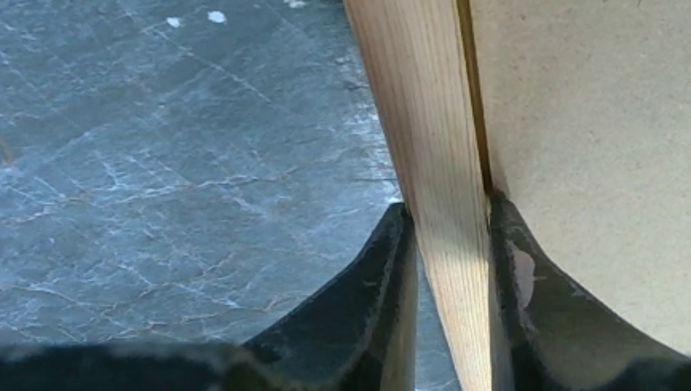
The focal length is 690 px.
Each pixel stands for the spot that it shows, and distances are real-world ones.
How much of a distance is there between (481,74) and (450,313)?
0.077 meters

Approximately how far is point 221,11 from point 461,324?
4.14 inches

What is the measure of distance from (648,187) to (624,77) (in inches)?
1.42

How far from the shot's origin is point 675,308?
0.189 metres

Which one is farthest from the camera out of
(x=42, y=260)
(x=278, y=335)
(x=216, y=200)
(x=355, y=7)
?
(x=42, y=260)

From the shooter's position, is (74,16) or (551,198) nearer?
(74,16)

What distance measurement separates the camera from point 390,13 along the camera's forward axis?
0.106 m

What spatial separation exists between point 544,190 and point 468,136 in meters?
0.031

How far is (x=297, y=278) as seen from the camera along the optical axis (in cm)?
19.3

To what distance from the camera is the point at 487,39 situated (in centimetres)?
11.6

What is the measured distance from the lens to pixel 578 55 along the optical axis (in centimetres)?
11.8

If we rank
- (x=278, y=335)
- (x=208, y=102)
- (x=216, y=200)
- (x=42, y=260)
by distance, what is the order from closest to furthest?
(x=278, y=335)
(x=208, y=102)
(x=216, y=200)
(x=42, y=260)

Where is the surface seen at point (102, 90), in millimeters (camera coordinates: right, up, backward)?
(-44, 20, -135)

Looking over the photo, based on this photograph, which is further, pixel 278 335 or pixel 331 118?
pixel 331 118

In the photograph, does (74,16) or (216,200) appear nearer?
(74,16)

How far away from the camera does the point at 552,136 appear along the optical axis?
5.32 inches

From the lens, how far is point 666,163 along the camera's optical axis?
0.140m

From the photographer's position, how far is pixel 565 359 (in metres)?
0.067

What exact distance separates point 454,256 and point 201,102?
0.064m

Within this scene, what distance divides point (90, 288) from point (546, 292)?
141 millimetres

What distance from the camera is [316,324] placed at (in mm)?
85

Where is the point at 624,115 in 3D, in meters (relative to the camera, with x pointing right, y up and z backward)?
(0.055, 0.016, -0.130)

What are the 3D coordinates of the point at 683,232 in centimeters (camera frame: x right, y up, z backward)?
(8.3, -1.0, -15.9)
